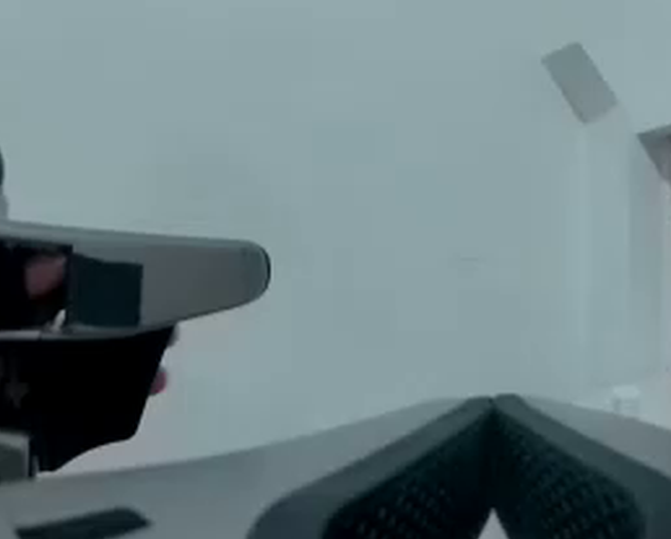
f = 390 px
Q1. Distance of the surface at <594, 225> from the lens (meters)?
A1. roughly 0.891 m

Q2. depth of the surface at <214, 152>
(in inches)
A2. roughly 29.7 in

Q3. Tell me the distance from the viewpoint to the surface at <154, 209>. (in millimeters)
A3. roughly 737 mm

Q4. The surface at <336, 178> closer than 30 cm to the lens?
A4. nope

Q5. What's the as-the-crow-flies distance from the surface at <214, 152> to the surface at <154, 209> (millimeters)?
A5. roughly 148 mm

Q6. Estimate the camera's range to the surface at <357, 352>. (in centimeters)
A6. roughly 81.9 cm

